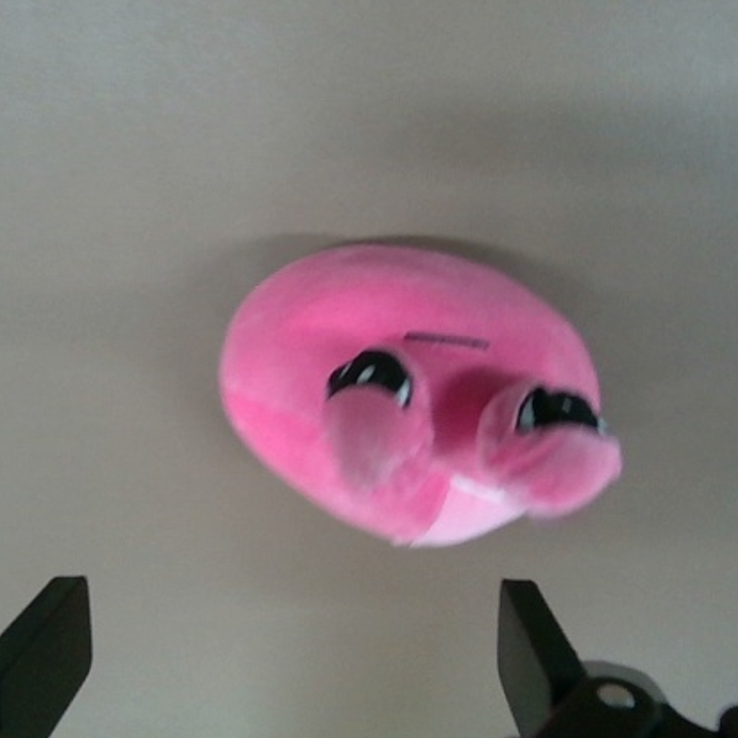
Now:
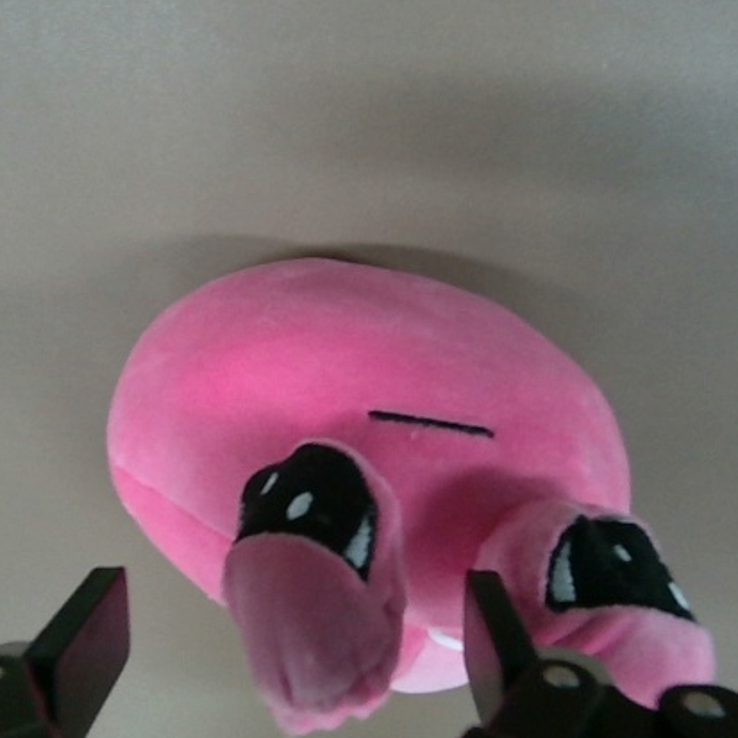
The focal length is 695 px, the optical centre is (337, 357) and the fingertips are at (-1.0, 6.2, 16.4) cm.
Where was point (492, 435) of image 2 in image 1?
[486, 346]
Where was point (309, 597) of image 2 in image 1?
[374, 416]
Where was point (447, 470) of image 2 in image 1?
[457, 368]
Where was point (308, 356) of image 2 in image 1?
[363, 302]
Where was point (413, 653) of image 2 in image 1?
[441, 496]
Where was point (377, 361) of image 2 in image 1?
[409, 303]
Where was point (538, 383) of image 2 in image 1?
[519, 316]
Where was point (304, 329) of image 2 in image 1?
[359, 286]
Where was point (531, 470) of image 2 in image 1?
[513, 368]
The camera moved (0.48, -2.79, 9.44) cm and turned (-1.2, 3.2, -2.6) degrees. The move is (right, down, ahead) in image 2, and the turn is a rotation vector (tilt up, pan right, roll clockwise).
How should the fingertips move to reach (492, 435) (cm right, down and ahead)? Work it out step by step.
Match in image 1: (486, 346)
Lens distortion: small
Corrected for the turn = (486, 346) rotated by (1.2, -3.2, 2.6) degrees = (447, 337)
Parallax in y = 337 - 435 = -98 px
Pixels from centre = 337 - 357 = -20 px
Depth = (focal length * move down - pixels from centre * move ahead) / parallax = (695 * (-2.79) - (-20) * 9.44) / (-98) = (-1939.05 - (-188.8)) / (-98) = -1750.25 / (-98) = 17.9 cm
Right of the camera = (x - centre x) * depth / focal length = (492 - 337) * 17.9 / 695 = 4.0 cm
Down from the camera = (y - centre y) * depth / focal length = (435 - 357) * 17.9 / 695 = 2.0 cm
Offset = (right, down, depth) - fingertips = (4.0, 2.0, 17.9) - (-1.0, 6.2, 16.4) = (5.0, -4.2, 1.5) cm
Would the fingertips close on that exact spot? no
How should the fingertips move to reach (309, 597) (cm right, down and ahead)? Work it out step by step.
Match in image 1: (374, 416)
Lens distortion: small
Corrected for the turn = (374, 416) rotated by (1.2, -3.2, 2.6) degrees = (333, 402)
Parallax in y = 402 - 597 = -195 px
Pixels from centre = 402 - 357 = 45 px
Depth = (focal length * move down - pixels from centre * move ahead) / parallax = (695 * (-2.79) - 45 * 9.44) / (-195) = (-1939.05 - 424.8) / (-195) = -2363.85 / (-195) = 12.1 cm
Right of the camera = (x - centre x) * depth / focal length = (309 - 337) * 12.1 / 695 = -0.5 cm
Down from the camera = (y - centre y) * depth / focal length = (597 - 357) * 12.1 / 695 = 4.2 cm
Offset = (right, down, depth) - fingertips = (-0.5, 4.2, 12.1) - (-1.0, 6.2, 16.4) = (0.5, -2.0, -4.3) cm
Would the fingertips close on that exact spot? no
